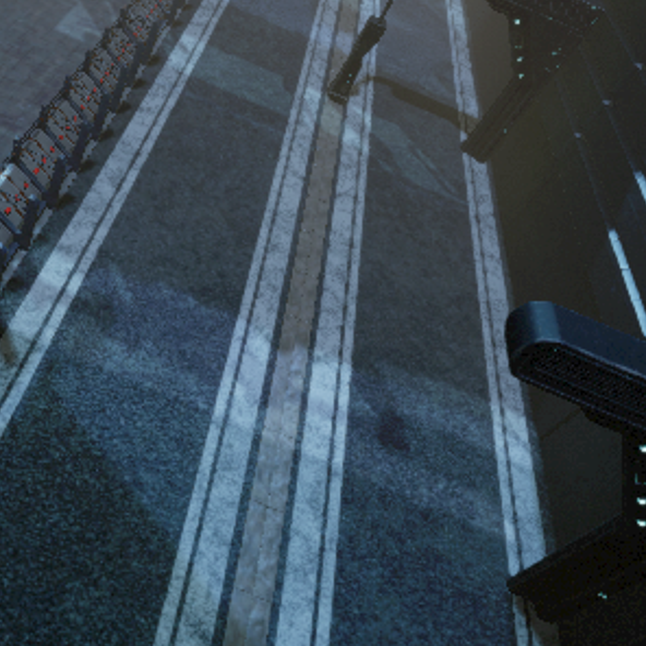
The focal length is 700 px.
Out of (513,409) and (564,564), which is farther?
(513,409)

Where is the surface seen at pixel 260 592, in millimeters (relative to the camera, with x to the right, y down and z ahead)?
(-933, 3468, 10108)

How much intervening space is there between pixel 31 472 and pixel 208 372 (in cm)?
334

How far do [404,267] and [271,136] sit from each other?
14.8 feet

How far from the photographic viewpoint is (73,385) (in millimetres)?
10443

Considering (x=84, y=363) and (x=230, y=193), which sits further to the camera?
(x=230, y=193)

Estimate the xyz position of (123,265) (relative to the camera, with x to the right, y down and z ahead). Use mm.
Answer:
(-3619, -1046, 12249)

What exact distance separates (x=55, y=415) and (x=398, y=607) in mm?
5491

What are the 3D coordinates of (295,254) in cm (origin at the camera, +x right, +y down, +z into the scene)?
(-61, -147, 1452)

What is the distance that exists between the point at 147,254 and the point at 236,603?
19.5ft

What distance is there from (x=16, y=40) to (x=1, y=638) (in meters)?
12.6

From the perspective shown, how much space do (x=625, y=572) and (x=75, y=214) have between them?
32.6ft

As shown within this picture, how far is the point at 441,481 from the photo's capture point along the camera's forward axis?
12753 millimetres

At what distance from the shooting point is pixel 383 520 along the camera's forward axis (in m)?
11.7

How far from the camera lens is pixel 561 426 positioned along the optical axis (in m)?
13.8

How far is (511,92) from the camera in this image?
61.9ft

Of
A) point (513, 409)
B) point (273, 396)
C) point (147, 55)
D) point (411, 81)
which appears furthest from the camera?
point (411, 81)

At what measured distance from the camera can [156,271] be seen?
12517 mm

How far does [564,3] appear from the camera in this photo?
55.3 feet

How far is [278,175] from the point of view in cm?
1590

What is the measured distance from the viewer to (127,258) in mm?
12385

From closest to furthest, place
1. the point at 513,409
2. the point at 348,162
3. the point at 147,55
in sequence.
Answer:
the point at 513,409 → the point at 147,55 → the point at 348,162
